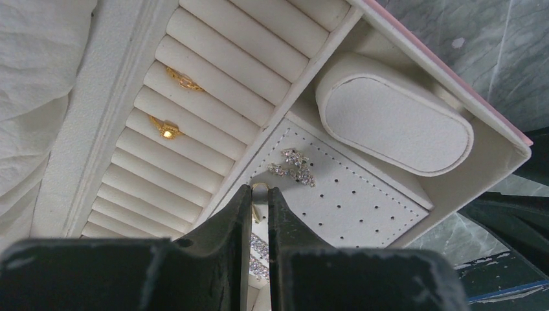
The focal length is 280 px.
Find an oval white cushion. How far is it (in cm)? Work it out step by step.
Position in the image: (382, 115)
Opposite edges: (373, 155), (410, 80)
Apparent size = sqrt((410 - 373)^2 + (155 - 80)^2) = 84 px
Physical size ≈ 3.5 cm
Distance = focal length * physical size / apparent size = 280 * 3.5 / 84 = 11.7 cm
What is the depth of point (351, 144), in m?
0.12
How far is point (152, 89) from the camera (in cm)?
13.5
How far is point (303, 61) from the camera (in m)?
0.12
